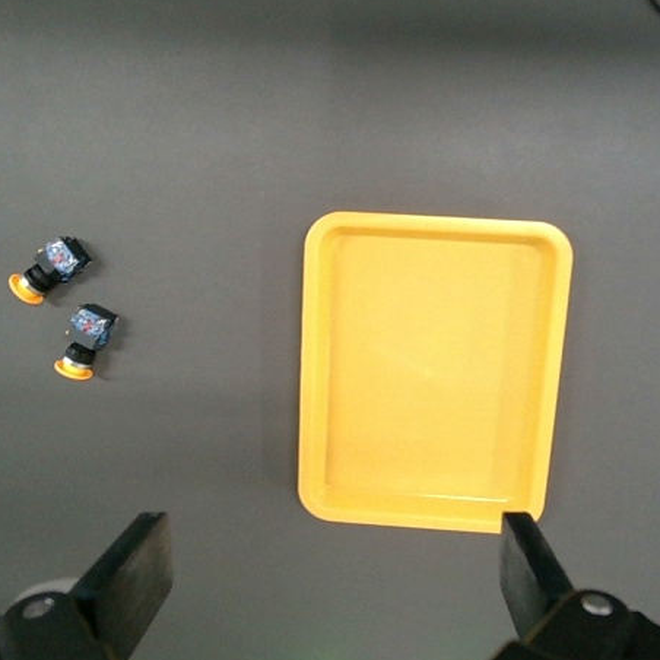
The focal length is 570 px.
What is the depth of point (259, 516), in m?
0.661
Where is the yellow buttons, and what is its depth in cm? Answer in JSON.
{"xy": [45, 267], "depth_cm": 59.6}
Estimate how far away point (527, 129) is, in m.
0.566
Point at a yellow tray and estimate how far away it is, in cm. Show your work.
Pixel: (434, 367)
Opposite edges: (418, 527), (441, 218)
Apparent size = √((441 − 418)² + (527 − 218)²) = 310 px
True size ≈ 33.3 cm
Depth = focal length × true size / apparent size = 570 × 33.3 / 310 = 61.2 cm
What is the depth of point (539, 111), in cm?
56.2
